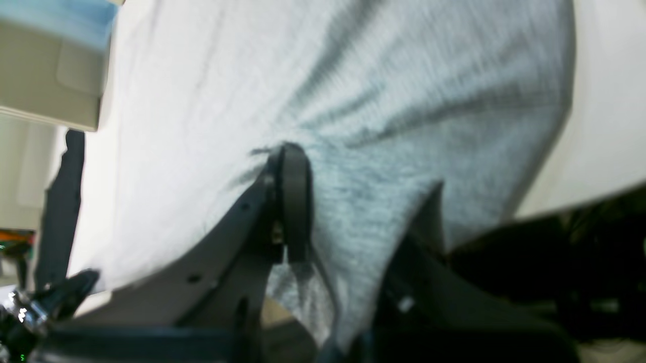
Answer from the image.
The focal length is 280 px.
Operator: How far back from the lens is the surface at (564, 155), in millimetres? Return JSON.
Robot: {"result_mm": 124}
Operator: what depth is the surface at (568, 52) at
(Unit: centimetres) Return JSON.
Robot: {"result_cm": 12.3}
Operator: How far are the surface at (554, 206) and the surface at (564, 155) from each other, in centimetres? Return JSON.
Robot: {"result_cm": 2.4}
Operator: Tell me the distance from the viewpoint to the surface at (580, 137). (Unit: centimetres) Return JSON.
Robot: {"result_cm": 12.5}
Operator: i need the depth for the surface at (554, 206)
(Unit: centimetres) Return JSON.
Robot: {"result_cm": 12.5}
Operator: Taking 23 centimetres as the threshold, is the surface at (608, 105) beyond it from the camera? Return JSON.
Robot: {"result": false}
